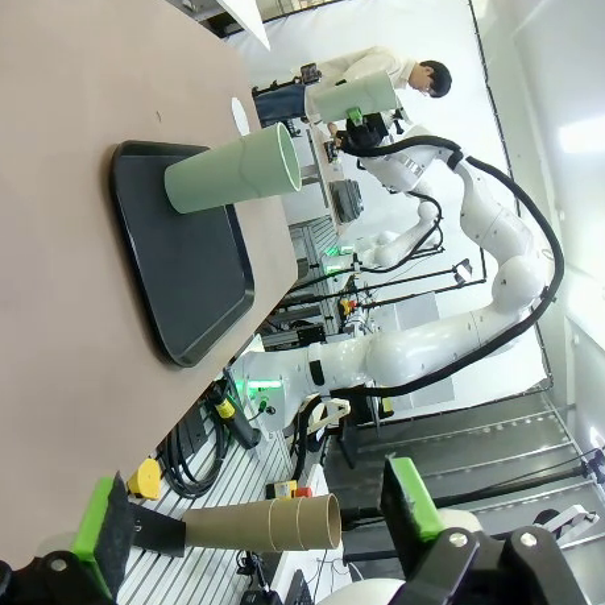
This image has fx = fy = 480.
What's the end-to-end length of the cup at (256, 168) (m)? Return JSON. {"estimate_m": 0.161}
